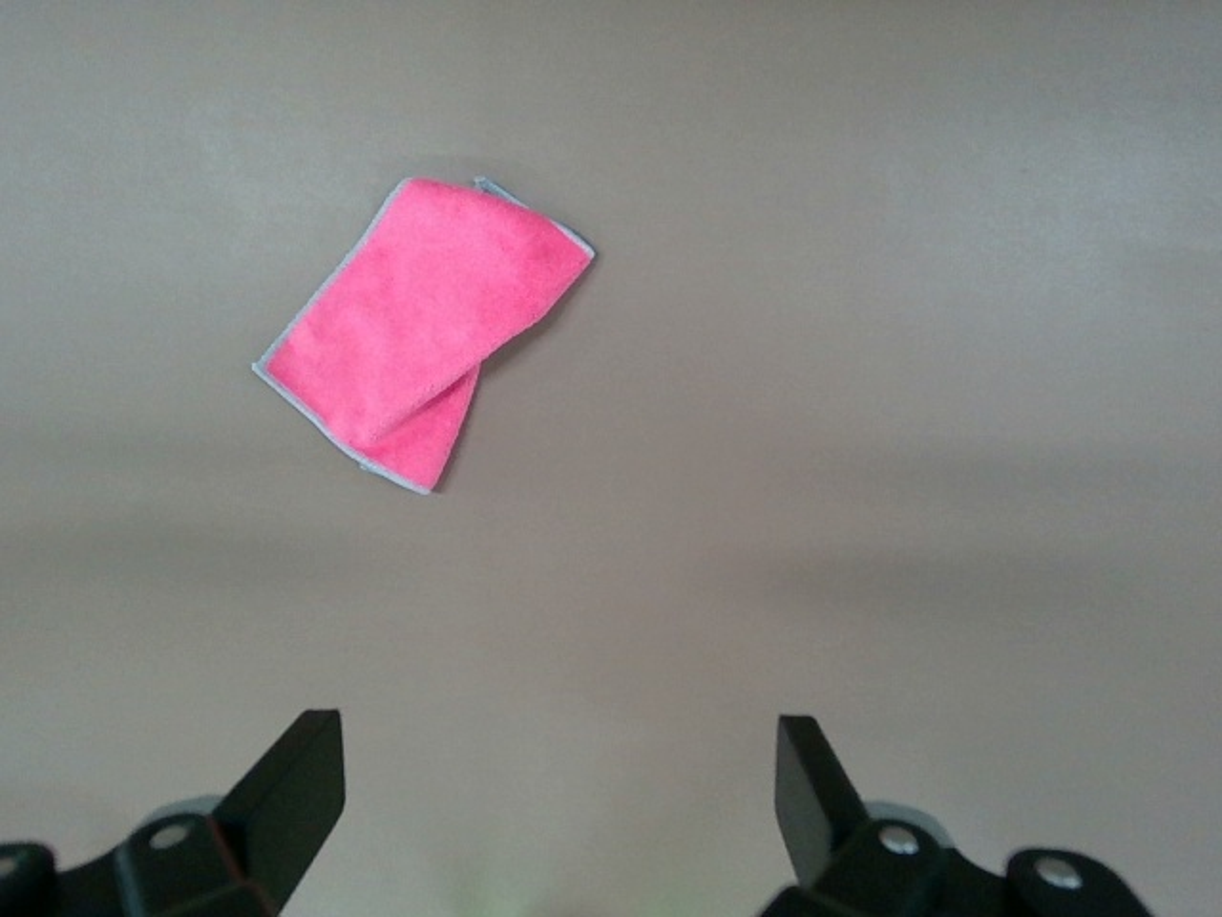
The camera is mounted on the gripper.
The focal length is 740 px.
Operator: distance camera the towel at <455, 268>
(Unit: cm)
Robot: About 53.2 centimeters.
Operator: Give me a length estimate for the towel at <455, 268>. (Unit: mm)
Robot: About 228 millimeters.
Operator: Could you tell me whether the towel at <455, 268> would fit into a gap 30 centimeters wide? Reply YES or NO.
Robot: YES.
